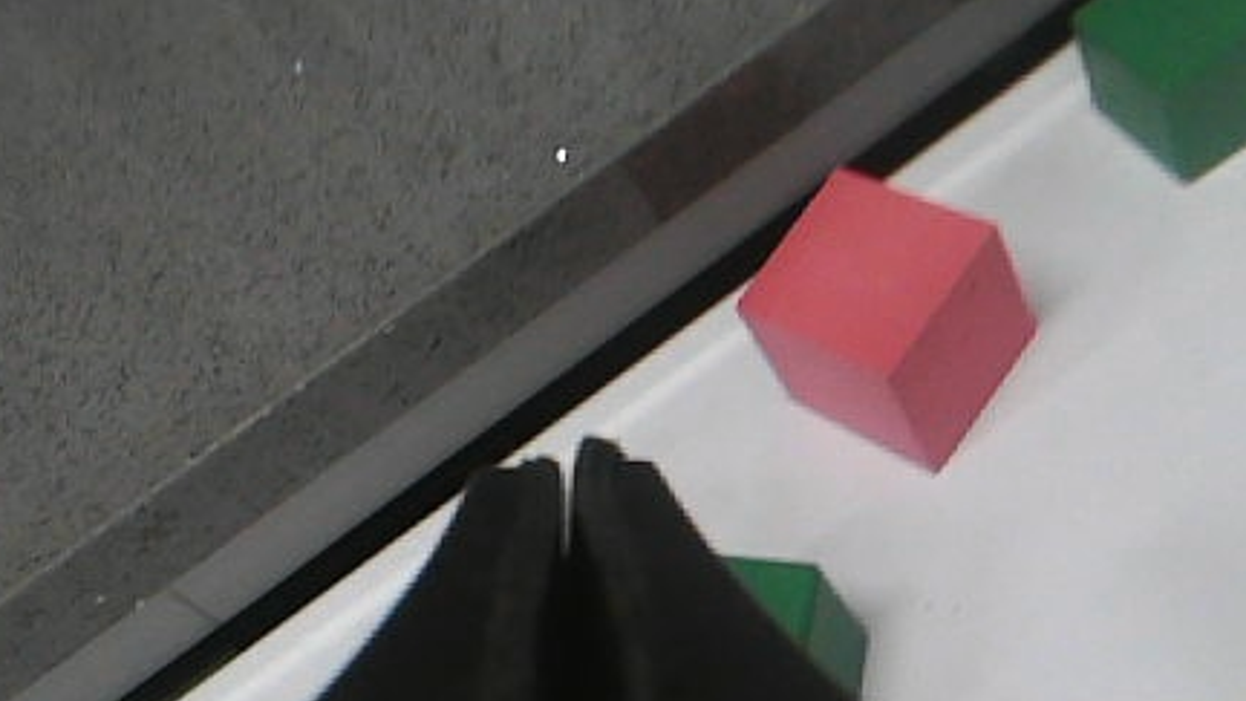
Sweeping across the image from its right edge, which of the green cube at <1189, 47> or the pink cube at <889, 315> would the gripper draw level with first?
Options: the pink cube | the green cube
the green cube

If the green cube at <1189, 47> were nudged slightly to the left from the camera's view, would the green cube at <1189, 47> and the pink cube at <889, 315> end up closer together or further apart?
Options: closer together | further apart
closer together

